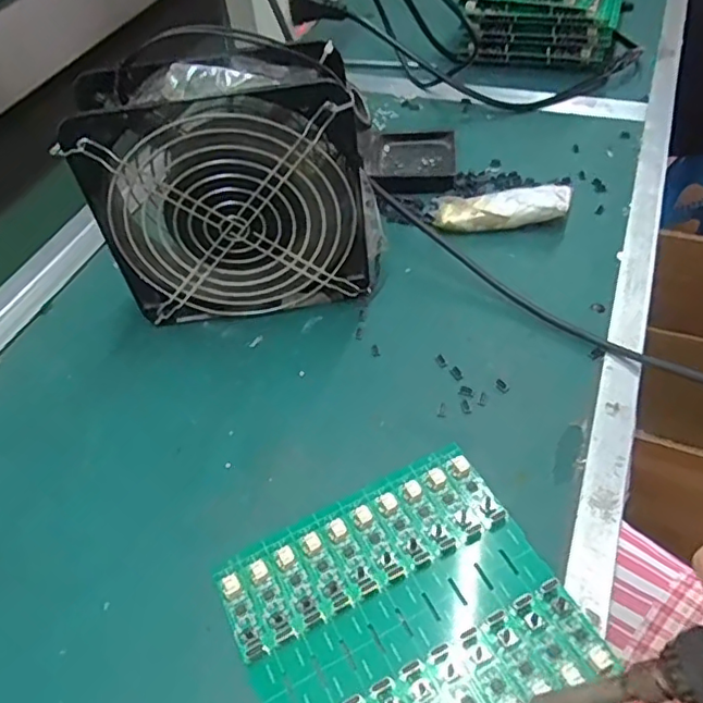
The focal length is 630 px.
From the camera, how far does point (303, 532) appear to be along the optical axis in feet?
1.03

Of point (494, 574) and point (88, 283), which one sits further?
point (88, 283)

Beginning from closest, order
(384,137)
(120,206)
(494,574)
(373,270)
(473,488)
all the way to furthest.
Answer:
(494,574), (473,488), (120,206), (373,270), (384,137)

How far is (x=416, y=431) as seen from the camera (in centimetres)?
35.0

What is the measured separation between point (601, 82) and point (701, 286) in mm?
479

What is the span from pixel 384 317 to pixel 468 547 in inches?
6.36

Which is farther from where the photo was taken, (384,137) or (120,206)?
(384,137)

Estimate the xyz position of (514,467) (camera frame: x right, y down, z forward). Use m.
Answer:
(0.085, 0.061, 0.329)

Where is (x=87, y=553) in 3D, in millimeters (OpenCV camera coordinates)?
(-134, 103, 320)

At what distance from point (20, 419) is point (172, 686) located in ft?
0.63

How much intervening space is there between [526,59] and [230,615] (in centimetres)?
54.7

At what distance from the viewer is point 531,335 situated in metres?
0.38

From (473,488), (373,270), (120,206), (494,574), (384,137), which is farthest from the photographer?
(384,137)

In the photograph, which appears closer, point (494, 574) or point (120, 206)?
point (494, 574)

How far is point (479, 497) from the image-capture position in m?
0.31

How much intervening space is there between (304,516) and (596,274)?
0.25 metres

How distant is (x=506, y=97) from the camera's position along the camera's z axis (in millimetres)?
576

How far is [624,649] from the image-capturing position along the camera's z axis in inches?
17.00

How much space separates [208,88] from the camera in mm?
309

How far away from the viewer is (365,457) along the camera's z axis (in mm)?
341

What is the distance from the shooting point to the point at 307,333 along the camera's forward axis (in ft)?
1.32

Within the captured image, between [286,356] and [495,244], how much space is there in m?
0.17

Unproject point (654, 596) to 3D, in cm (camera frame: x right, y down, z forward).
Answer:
(21.6, 17.5, 44.9)
